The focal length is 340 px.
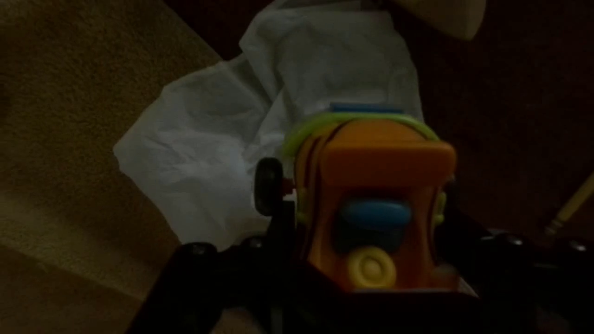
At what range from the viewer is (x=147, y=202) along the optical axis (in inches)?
9.72

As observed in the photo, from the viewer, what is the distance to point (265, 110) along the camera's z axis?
0.686 ft

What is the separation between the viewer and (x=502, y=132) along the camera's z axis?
218 mm

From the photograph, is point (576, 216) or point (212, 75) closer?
point (212, 75)

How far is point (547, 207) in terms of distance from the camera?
0.239 m

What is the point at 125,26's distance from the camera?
196 millimetres

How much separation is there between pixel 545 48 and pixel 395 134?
0.447 feet

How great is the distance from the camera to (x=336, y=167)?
0.405ft

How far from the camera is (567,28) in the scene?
190 millimetres

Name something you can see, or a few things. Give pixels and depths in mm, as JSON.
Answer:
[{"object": "crumpled white sheet", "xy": [195, 157], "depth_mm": 200}, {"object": "orange toy", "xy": [385, 165], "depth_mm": 123}]

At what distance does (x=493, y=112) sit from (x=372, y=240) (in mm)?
138

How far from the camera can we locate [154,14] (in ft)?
0.640

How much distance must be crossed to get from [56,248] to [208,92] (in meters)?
0.164

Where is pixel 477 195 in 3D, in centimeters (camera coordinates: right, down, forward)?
(12.5, 1.9, 23.9)

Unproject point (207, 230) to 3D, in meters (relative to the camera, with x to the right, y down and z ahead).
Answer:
(-0.058, 0.039, 0.214)

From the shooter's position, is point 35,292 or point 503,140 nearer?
point 503,140

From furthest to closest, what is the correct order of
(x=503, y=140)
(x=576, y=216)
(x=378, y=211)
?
(x=576, y=216) > (x=503, y=140) > (x=378, y=211)

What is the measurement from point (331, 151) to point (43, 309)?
12.50 inches
